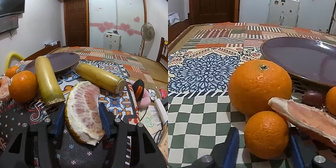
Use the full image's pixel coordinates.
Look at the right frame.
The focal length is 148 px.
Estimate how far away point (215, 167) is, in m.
0.07
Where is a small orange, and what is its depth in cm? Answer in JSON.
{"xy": [266, 135], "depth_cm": 9.8}
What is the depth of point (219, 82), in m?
0.20
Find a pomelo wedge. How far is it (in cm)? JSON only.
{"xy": [326, 129], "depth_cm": 10.3}
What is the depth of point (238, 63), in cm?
24.1
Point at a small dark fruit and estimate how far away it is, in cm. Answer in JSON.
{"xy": [313, 97], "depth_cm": 16.5}
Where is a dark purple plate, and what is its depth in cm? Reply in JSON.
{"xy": [311, 59], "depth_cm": 26.0}
